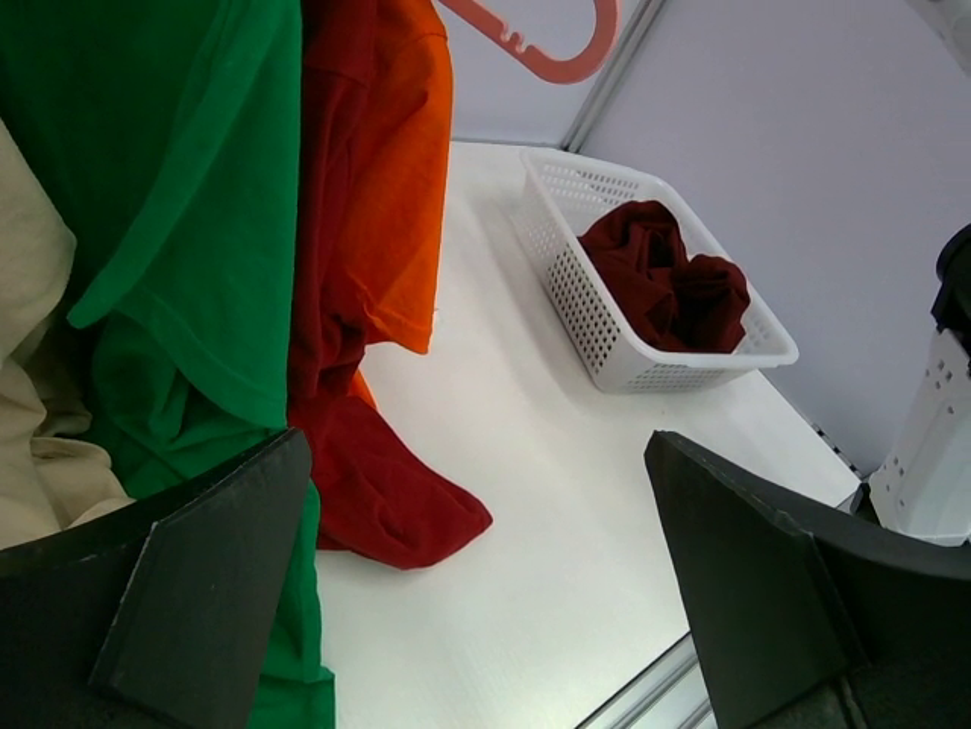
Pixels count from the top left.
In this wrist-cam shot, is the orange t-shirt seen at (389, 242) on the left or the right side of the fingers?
left
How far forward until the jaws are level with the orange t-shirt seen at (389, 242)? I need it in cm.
17.8cm
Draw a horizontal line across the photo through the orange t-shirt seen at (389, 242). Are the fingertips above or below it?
below
